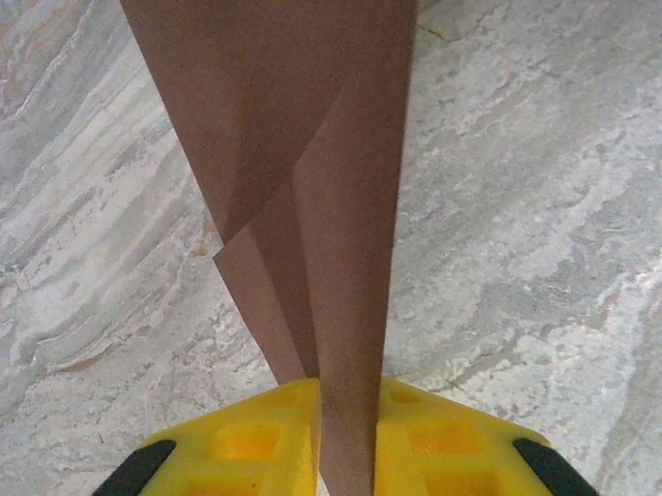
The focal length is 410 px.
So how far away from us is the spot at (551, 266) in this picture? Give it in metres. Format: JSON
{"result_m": 0.092}
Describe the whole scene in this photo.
A folded brown sheet that looks like paper runs from the top of the view down between two yellow gripper fingers. Behind it is a grey and white surface with a streaky, stone-like pattern.
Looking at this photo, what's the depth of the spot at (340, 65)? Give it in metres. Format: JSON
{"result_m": 0.096}
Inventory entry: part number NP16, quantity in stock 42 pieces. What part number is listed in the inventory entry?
The part number listed is NP16.
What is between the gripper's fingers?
A folded brown sheet, likely paper
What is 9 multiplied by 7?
63
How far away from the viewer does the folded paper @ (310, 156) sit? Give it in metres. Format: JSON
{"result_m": 0.100}
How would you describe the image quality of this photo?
The picture is somewhat grainy, but the main shapes are easy to make out.
